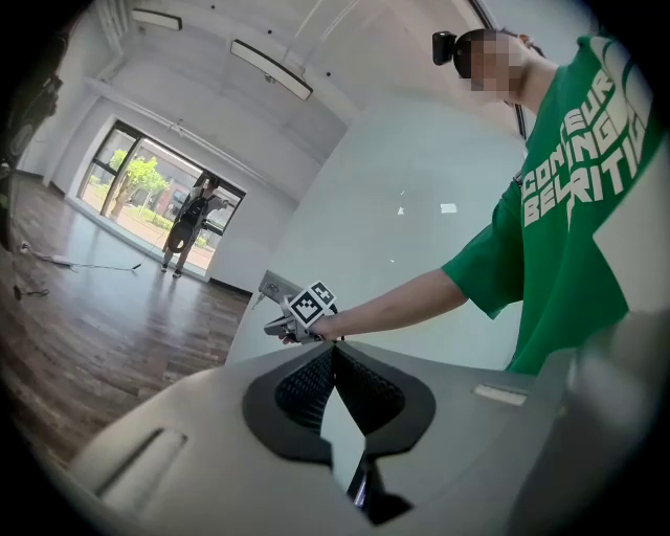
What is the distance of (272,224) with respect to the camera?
2.876m

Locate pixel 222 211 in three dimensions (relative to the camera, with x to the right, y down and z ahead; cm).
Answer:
(-211.0, -100.2, 248.6)

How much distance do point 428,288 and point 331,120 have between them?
315.1 centimetres

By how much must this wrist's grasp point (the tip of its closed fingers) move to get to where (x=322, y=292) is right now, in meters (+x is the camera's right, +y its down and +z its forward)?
(-0.039, 0.010, 0.257)

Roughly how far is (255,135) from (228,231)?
72.24 inches

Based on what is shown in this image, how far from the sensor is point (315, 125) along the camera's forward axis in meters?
2.274

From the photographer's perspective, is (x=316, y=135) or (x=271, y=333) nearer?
(x=271, y=333)

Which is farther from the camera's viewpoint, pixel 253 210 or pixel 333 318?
pixel 253 210

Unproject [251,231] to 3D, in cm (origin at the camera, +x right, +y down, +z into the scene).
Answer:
(-157.1, -63.4, 270.9)

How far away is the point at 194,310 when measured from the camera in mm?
1510

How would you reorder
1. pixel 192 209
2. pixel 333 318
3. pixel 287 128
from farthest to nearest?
pixel 287 128, pixel 192 209, pixel 333 318

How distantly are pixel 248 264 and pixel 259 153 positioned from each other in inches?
81.21

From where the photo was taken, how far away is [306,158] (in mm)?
2757

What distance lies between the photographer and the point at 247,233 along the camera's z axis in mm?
2681

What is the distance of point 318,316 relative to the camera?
0.343 m

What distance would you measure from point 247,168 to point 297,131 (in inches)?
50.50

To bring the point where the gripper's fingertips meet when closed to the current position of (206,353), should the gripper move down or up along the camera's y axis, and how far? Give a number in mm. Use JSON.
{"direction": "down", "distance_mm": 743}

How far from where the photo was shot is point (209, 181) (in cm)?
197.5

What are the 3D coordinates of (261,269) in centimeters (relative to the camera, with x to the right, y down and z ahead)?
(-146.5, 7.3, 291.8)

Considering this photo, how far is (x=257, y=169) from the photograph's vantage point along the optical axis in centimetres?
218.7

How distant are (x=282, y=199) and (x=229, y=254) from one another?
1.448 meters

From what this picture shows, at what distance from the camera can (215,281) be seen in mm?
2511

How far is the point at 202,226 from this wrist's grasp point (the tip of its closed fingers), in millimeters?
2980

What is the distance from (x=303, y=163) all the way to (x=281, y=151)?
48.4cm

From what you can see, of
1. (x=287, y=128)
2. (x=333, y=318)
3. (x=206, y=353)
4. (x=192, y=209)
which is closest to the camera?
(x=333, y=318)

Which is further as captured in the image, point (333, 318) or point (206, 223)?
point (206, 223)
